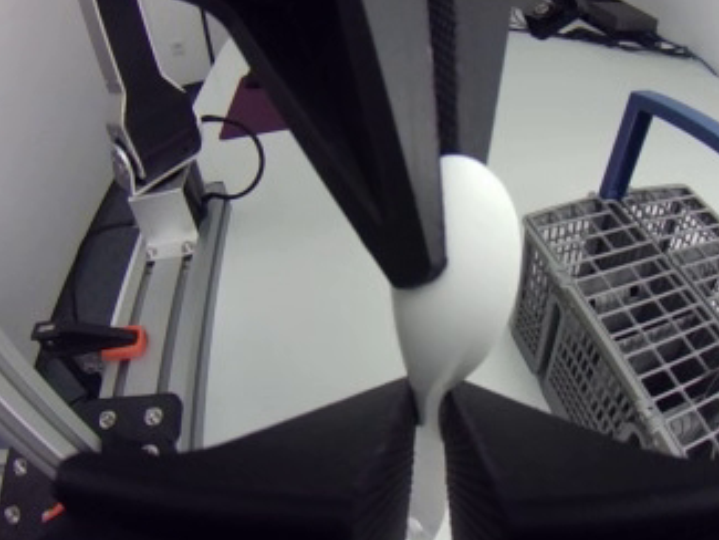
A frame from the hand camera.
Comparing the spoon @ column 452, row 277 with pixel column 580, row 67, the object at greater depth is pixel column 580, row 67.
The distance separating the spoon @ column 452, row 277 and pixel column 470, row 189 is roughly 1.3 centimetres.
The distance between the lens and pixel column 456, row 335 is 7.6 centimetres.
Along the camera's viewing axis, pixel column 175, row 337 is 38.5 centimetres out.
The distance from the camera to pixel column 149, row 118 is 39.4 centimetres.
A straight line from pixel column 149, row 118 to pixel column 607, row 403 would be 40.7 centimetres long.
